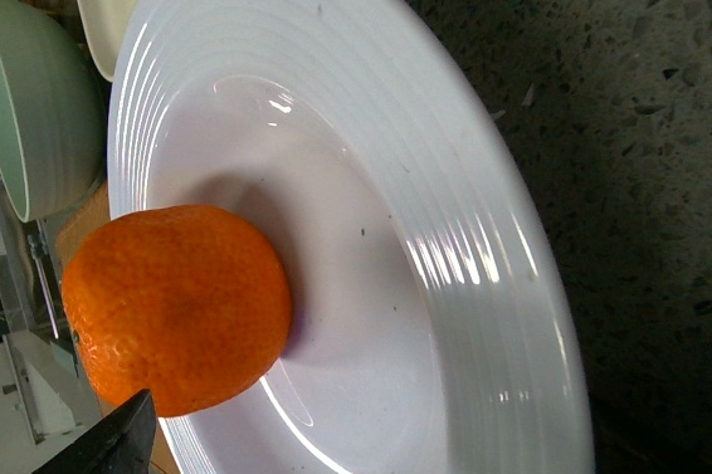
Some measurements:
Q1. Does the orange measure less than 1 in from side to side? Return a boolean.
A1. false

Q2. Distance of the orange at (x=176, y=291) relative to the plate at (x=411, y=446)?
A2. 3.0 in

Q3. What depth does the camera see the orange at?
A3. 5.4 in

Q4. If I'm looking through this camera, how far away is the plate at (x=411, y=446)?
A4. 5.4 in

